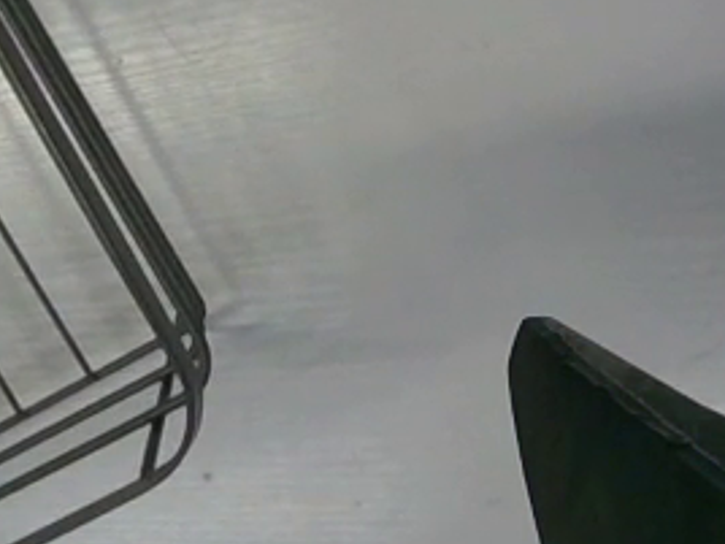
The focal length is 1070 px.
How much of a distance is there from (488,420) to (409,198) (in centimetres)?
7.8

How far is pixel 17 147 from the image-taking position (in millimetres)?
353

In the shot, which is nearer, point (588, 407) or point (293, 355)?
point (588, 407)

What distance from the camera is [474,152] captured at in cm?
34.2

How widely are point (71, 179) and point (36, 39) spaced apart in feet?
0.160

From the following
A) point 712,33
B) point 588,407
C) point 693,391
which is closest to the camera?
point 588,407

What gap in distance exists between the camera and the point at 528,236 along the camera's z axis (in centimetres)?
34.6

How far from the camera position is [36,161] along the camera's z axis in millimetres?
354

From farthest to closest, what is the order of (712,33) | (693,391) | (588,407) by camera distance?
(693,391)
(712,33)
(588,407)

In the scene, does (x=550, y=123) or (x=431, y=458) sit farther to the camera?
(x=431, y=458)

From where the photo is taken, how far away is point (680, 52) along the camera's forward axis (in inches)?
12.97

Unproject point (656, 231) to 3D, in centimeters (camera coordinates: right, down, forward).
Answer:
(9.0, -1.3, 34.2)

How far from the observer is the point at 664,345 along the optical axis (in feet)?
1.148

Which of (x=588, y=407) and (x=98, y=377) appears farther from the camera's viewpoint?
(x=98, y=377)

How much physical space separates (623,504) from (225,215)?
256 millimetres

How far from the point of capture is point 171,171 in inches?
13.85

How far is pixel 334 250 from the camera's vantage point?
1.158 ft

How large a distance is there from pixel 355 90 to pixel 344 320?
76mm

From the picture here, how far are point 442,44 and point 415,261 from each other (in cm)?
7.0

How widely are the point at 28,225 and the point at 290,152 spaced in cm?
9.6

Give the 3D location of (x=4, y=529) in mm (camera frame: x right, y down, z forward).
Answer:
(-134, 96, 389)

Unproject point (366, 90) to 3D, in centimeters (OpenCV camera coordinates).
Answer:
(0.1, -5.8, 34.0)

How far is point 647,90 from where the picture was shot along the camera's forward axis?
0.333 metres
